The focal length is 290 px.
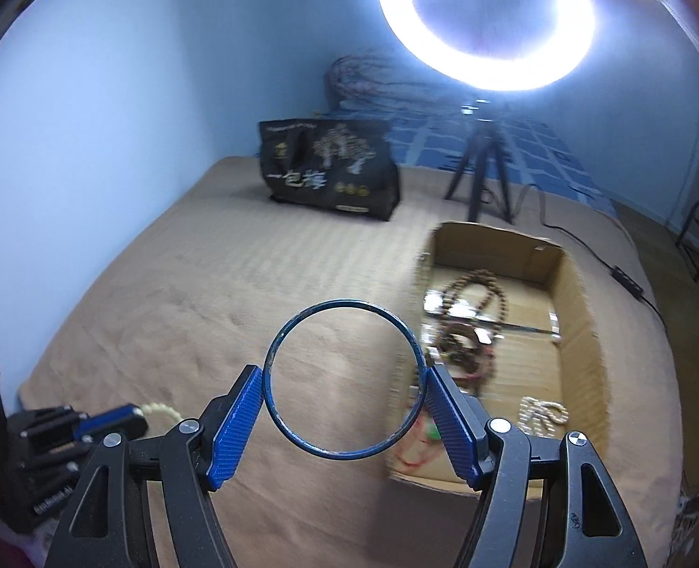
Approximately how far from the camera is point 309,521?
16.4 centimetres

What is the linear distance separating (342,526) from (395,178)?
422 mm

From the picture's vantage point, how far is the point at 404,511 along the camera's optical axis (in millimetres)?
166

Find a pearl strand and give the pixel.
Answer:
(541, 412)

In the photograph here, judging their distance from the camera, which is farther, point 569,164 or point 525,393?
point 569,164

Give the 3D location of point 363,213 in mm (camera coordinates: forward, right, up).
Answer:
(430, 21, 109)

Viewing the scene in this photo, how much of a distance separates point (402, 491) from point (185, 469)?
0.191m

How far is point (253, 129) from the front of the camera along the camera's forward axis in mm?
732

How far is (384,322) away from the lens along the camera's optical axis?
0.962 ft

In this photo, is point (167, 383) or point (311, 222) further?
point (311, 222)

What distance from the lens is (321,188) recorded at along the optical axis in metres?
0.433

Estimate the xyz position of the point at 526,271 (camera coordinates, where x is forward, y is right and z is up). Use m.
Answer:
(0.301, 0.215, 0.017)

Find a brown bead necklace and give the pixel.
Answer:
(478, 287)

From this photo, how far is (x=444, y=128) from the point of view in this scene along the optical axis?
0.816m

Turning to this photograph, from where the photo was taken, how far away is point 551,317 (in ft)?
0.869

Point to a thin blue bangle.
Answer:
[303, 439]

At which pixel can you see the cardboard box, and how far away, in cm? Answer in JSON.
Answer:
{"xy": [578, 320], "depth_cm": 21.7}

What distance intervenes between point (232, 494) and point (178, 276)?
0.314 m

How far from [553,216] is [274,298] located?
1.628 feet

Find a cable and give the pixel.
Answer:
(596, 260)

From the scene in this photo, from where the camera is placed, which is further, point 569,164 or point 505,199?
point 569,164

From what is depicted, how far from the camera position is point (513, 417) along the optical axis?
0.199m
